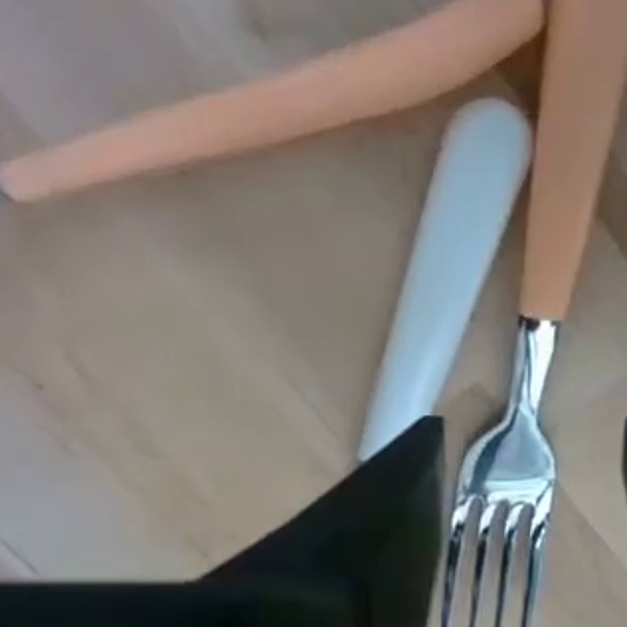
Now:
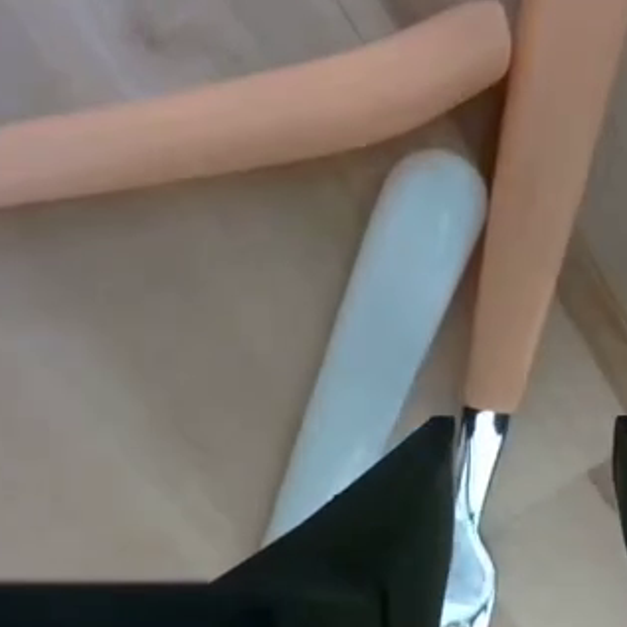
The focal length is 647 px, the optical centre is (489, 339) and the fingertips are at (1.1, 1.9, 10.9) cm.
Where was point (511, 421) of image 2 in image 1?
[562, 327]
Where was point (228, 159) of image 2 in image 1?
[303, 124]
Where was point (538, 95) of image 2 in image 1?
[566, 56]
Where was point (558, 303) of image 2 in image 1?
[601, 229]
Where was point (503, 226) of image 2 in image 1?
[543, 171]
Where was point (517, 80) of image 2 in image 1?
[552, 35]
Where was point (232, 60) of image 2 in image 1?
[321, 38]
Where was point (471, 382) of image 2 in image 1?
[524, 300]
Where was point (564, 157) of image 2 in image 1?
[596, 101]
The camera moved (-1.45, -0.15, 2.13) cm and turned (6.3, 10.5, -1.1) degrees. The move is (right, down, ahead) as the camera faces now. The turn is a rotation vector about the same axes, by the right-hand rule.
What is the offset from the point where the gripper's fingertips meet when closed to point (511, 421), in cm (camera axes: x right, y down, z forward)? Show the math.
Same point in image 1: (562, 327)
Lens distortion: small
Without the rotation = (562, 327) rotated by (-6.3, -10.5, 1.1) degrees = (443, 399)
Shift in x = 443 - 511 = -68 px
Pixels from centre = 443 - 489 = -46 px
Depth = (focal length * move right - pixels from centre * move ahead) / shift = (647 * (-1.45) - (-46) * 2.13) / (-68) = (-938.15 - (-97.98)) / (-68) = -840.17 / (-68) = 12.4 cm
Right of the camera = (x - centre x) * depth / focal length = (511 - 489) * 12.4 / 647 = 0.4 cm
Down from the camera = (y - centre y) * depth / focal length = (421 - 339) * 12.4 / 647 = 1.6 cm
Offset = (right, down, depth) - fingertips = (0.4, 1.6, 12.4) - (1.1, 1.9, 10.9) = (-0.7, -0.3, 1.5) cm
Would the fingertips close on that exact spot? maybe
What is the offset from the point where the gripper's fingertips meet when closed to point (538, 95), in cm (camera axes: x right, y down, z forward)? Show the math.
Same point in image 1: (566, 56)
Lens distortion: small
Without the rotation = (566, 56) rotated by (-6.3, -10.5, 1.1) degrees = (451, 139)
Shift in x = 451 - 538 = -87 px
Pixels from centre = 451 - 489 = -38 px
Depth = (focal length * move right - pixels from centre * move ahead) / shift = (647 * (-1.45) - (-38) * 2.13) / (-87) = (-938.15 - (-80.94)) / (-87) = -857.21 / (-87) = 9.9 cm
Right of the camera = (x - centre x) * depth / focal length = (538 - 489) * 9.9 / 647 = 0.7 cm
Down from the camera = (y - centre y) * depth / focal length = (95 - 339) * 9.9 / 647 = -3.7 cm
Offset = (right, down, depth) - fingertips = (0.7, -3.7, 9.9) - (1.1, 1.9, 10.9) = (-0.4, -5.6, -1.0) cm
Would the fingertips close on that exact spot? no
